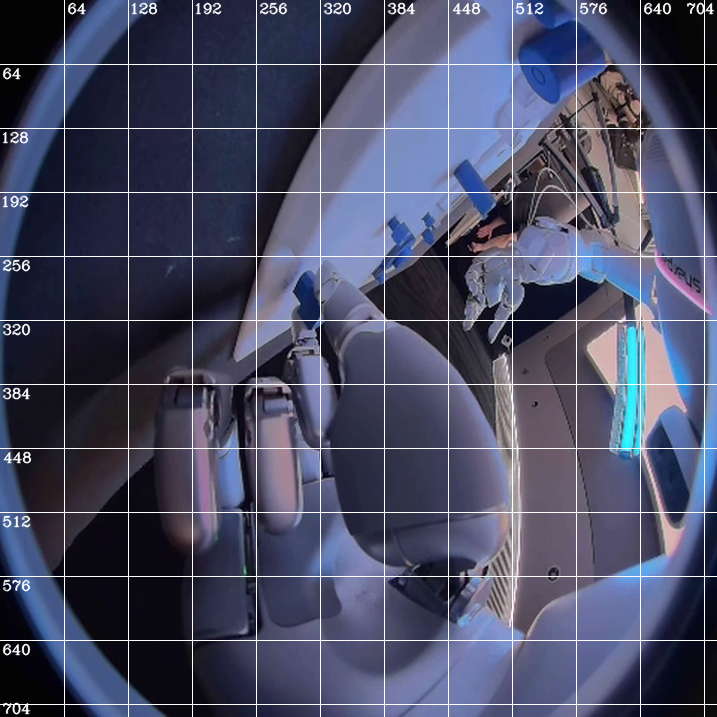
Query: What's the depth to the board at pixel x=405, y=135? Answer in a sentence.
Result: The depth of the board at pixel x=405, y=135 is 2.2 in.
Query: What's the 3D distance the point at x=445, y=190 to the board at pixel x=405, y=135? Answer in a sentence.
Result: The straight-line distance between the point at x=445, y=190 and the board at pixel x=405, y=135 is 5.9 in.
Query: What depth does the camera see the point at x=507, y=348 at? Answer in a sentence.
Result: The distance from the camera to the point at x=507, y=348 is 98.8 in.
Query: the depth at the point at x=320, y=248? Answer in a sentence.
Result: The range from the camera to the point at x=320, y=248 is 3.8 in.
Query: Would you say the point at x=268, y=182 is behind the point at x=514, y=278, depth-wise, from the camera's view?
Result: Nope
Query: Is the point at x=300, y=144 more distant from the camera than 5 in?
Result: Nope
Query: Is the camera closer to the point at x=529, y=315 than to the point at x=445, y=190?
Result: Nope
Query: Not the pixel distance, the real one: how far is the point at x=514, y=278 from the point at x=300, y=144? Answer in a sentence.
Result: The Euclidean distance from the point at x=514, y=278 to the point at x=300, y=144 measures 16.2 in.
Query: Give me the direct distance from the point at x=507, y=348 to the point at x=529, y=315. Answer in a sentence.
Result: Between the point at x=507, y=348 and the point at x=529, y=315, the distance is 20.6 in.
